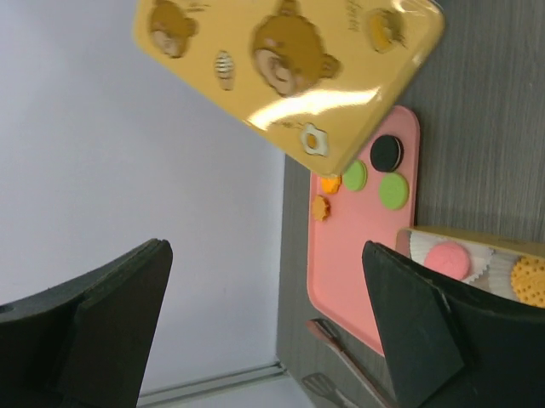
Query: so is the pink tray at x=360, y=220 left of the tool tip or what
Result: No
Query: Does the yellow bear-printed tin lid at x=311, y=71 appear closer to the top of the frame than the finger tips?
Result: Yes
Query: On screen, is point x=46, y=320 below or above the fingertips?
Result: Below
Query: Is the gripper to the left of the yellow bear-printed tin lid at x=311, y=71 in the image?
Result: Yes
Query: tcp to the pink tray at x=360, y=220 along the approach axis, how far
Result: 19.7 centimetres
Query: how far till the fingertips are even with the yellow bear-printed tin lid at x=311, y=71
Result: 10.7 centimetres
